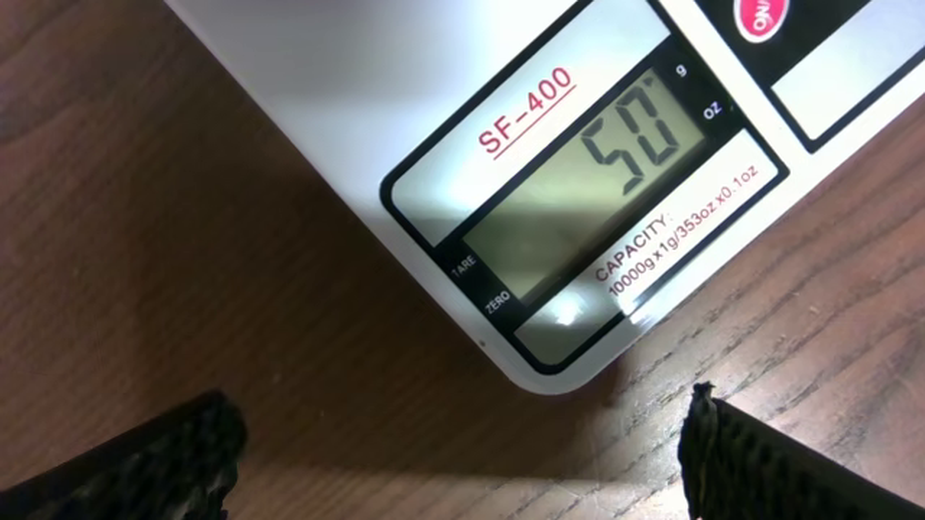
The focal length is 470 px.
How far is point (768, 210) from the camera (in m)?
0.099
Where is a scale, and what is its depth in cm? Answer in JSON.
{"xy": [567, 145], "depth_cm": 9.6}
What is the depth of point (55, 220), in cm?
12.3
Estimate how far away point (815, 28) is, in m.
0.095
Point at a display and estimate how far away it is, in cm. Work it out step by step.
Pixel: (573, 201)
Edges: (493, 271), (680, 105)
Apparent size = sqrt((680 - 493)**2 + (271 - 105)**2) = 250 px
Actual size ~ 5.1 cm
Depth = focal length * actual size / apparent size = 470 * 5.1 / 250 = 9.6 cm
